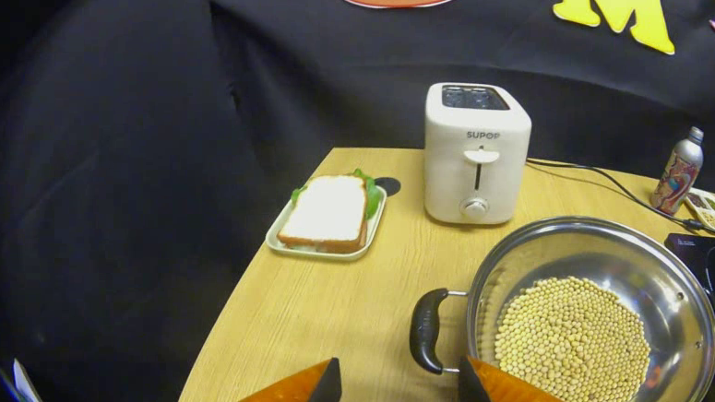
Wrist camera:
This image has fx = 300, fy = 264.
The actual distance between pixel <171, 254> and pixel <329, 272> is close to fifteen inches.
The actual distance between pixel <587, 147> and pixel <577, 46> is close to eleven inches.
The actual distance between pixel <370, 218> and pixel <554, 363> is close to eleven inches.
